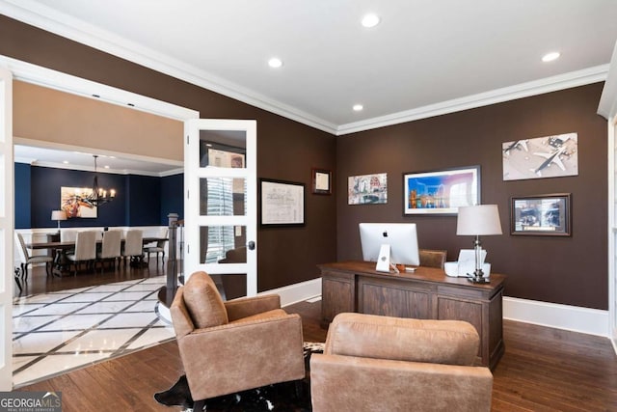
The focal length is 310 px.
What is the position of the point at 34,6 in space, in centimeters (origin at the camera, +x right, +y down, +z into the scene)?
(-205, -149, 229)

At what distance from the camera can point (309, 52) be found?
3006mm

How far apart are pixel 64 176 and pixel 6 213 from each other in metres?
8.05

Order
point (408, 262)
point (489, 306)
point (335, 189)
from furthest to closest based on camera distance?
point (335, 189) > point (408, 262) > point (489, 306)

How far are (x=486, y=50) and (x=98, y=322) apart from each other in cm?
518

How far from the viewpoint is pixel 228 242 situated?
341 cm

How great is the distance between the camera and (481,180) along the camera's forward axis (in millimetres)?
4043

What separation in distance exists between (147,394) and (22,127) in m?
4.44

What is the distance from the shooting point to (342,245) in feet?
17.9

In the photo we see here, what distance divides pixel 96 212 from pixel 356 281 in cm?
910

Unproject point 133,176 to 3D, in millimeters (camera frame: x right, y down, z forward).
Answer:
(-5629, -961, 9836)

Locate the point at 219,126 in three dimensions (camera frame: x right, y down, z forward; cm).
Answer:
(-99, -88, 339)

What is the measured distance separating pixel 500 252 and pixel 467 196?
32.3 inches

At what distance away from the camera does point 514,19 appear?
2480 millimetres

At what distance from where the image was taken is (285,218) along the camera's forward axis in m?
4.55

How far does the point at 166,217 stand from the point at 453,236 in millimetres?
9112

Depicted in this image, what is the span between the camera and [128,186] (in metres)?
9.76

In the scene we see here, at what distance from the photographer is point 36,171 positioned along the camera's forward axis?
8.16 meters

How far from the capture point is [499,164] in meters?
3.91

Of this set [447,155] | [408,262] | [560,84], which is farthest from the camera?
[447,155]

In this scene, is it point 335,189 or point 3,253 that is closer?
point 3,253

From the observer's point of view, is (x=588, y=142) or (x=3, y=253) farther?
(x=588, y=142)
